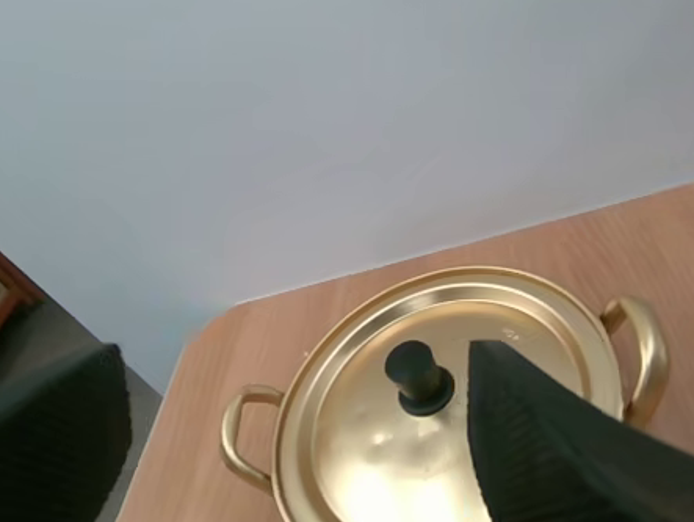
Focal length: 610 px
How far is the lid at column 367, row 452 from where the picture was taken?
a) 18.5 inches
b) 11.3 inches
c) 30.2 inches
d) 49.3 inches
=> b
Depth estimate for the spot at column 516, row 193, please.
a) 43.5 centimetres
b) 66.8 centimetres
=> a
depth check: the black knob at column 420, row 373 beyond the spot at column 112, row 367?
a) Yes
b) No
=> a
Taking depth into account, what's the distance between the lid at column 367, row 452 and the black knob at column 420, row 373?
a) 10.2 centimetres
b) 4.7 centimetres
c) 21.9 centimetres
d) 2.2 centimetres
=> b
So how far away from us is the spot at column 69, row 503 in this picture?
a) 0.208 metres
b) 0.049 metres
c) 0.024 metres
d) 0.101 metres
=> d
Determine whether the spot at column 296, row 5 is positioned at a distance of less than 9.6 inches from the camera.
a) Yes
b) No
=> b
